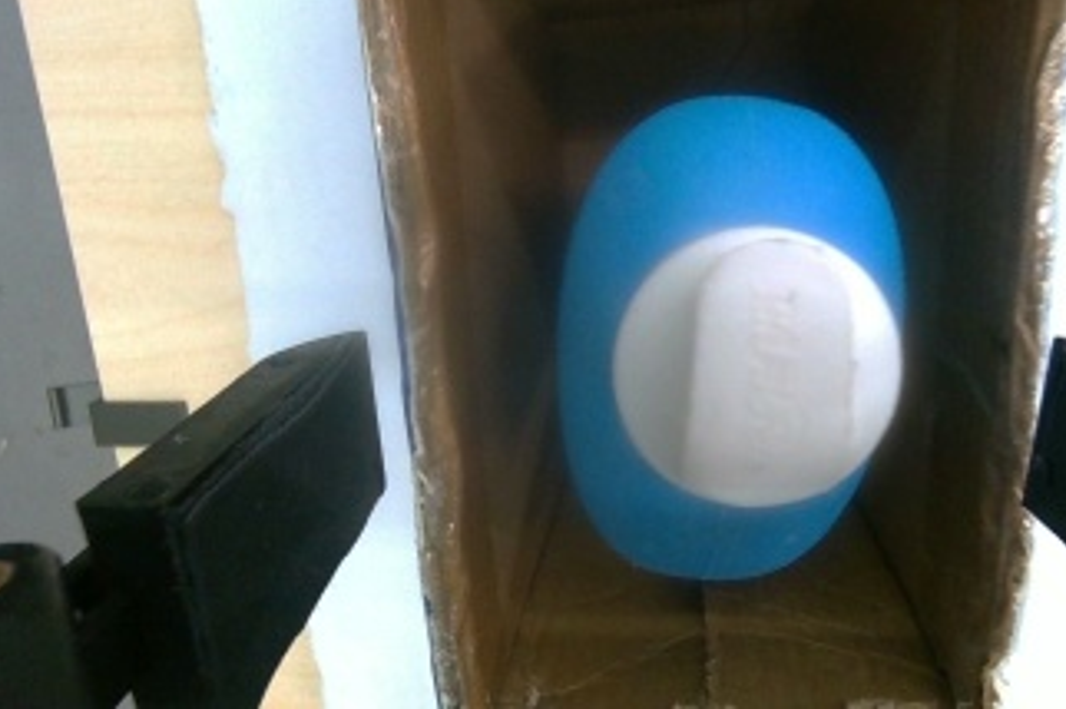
Query: After spinning the image a half circle, would the white cap at x=759, y=346 lie left or right of centre?
(A) right
(B) left
Result: (B) left
Query: Moving the box at x=928, y=81 the least distance sideways to touch a side border, which border, left or right, would it touch?
(A) left
(B) right
Result: (B) right
